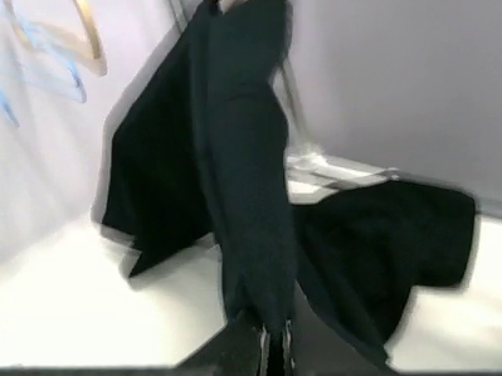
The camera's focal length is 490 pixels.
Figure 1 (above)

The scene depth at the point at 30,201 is 821 mm.
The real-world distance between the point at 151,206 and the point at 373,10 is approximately 402 mm.
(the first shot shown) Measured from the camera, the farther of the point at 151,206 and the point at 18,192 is the point at 18,192.
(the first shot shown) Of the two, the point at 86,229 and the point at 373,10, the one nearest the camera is the point at 373,10.
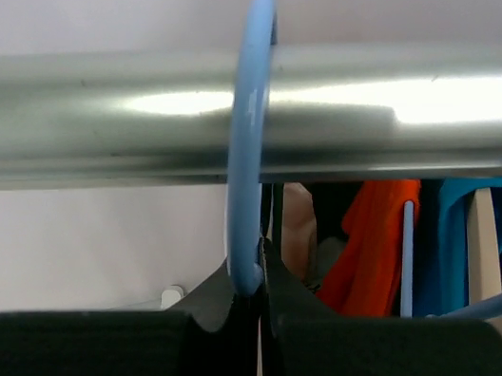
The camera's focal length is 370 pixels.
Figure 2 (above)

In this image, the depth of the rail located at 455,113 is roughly 76 mm.
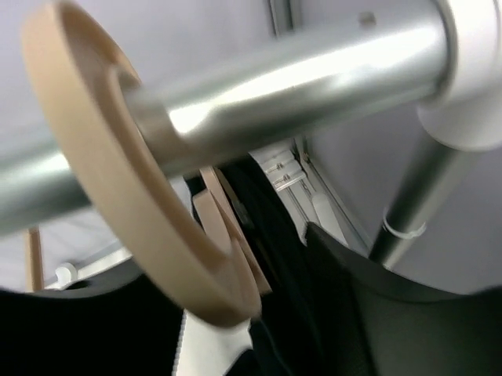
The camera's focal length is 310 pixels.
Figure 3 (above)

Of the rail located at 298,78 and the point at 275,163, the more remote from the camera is the point at 275,163.
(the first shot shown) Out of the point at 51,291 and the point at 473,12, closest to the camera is the point at 473,12.
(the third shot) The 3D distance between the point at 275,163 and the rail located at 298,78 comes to 578 mm.
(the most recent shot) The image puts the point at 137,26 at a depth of 307 mm.
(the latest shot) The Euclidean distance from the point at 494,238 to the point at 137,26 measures 371 mm.
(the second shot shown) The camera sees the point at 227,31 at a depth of 271 mm.
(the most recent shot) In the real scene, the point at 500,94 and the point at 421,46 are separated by 27 mm, point to point.
